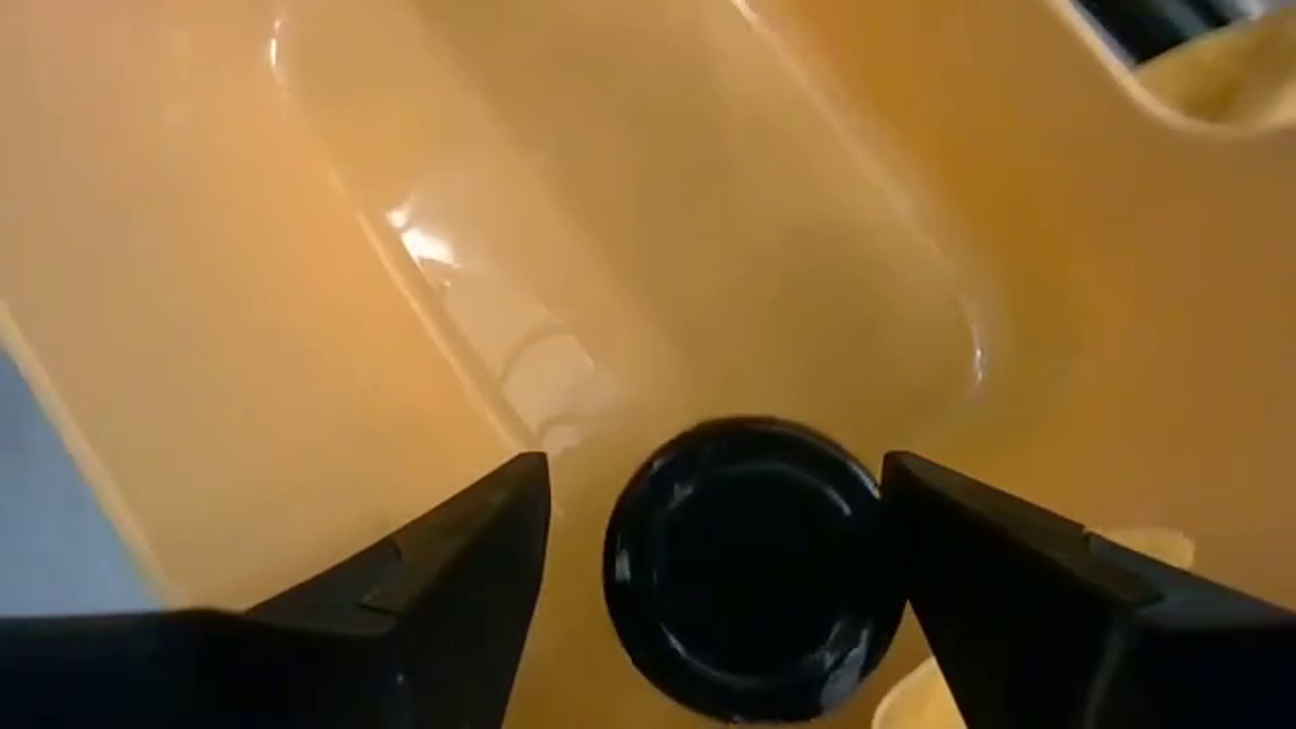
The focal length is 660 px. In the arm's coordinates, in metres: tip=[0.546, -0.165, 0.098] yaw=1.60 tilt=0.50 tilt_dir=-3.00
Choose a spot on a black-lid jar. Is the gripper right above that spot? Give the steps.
Black-lid jar: pixel (748, 563)
Going straight down, the gripper lands at: (726, 476)
Error right in the image ≈ 0.003 m
Error up in the image ≈ -0.013 m
Image right, in the arm's axes = (cos(yaw), sin(yaw)) = (cos(1.60), sin(1.60)) = (-0.029, 1.000)
Image up, in the arm's axes = (-sin(yaw), cos(yaw)) = (-1.000, -0.029)
Move = error right × image right + error up × image up = 0.003 × (-0.029, 1.000) + (-0.013) × (-1.000, -0.029) = (0.013, 0.003) m
Goal = tip + move = (0.546, -0.165) + (0.013, 0.003) = (0.559, -0.162) m
Length of the move = √(0.013² + 0.003²) = 0.013 m
Lined up (within 0.02 m)? 0.013 < 0.02, so yes
